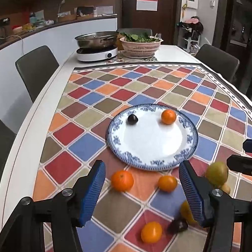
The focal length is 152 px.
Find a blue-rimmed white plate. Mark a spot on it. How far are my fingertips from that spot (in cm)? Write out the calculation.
Where the fingertips would meet: at (142, 164), depth ≈ 13.1 cm
Blue-rimmed white plate: at (151, 144), depth ≈ 34.2 cm
Ahead = object depth − fingertip depth = 34.2 − 13.1 = 21.1 cm
Right of the fingertips ≈ 2.2 cm
Down from the fingertips ≈ 1.1 cm
Total distance = √(ahead² + right² + down²) = √(21.1² + 2.2² + 1.1²) = 21.2 cm
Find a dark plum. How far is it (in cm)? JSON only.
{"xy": [132, 119], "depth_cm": 38.1}
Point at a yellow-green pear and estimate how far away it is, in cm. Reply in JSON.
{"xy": [217, 173], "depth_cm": 24.5}
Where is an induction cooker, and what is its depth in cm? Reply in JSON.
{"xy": [97, 48], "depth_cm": 72.6}
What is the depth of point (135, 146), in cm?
33.7
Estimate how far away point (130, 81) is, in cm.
58.7
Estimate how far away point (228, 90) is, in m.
0.58
